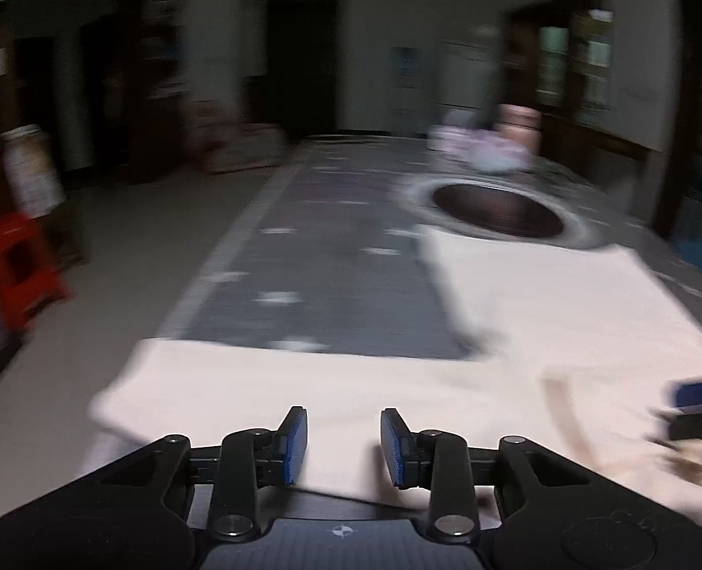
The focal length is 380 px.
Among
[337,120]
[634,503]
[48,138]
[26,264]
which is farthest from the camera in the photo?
[337,120]

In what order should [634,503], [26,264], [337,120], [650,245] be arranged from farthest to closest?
[337,120], [26,264], [650,245], [634,503]

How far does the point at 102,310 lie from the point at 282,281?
1511 mm

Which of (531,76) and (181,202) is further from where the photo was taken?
(531,76)

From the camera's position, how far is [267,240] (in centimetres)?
39.6

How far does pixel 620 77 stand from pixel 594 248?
285.4cm

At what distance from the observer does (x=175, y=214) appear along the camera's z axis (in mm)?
2409

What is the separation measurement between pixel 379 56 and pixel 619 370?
493.8cm

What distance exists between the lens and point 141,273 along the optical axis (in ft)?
5.588

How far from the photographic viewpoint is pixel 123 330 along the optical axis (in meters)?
1.307

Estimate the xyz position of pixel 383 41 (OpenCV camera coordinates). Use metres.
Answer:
(0.417, -3.090, 4.056)

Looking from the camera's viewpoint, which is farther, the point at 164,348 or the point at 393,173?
the point at 393,173

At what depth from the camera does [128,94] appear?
2.845 m

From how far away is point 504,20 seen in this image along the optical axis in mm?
3786

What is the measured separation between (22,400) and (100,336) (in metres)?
0.434

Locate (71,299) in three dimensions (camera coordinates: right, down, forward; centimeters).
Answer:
(-136.5, 3.5, 148.9)

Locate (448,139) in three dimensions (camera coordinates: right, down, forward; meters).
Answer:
(0.235, -0.356, 0.854)

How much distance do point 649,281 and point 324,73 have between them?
15.760 feet

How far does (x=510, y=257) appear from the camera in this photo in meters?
0.358

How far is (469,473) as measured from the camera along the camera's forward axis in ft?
0.246

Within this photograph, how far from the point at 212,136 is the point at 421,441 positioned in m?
4.186

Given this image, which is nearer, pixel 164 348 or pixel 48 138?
pixel 164 348

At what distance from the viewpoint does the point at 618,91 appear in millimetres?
2096
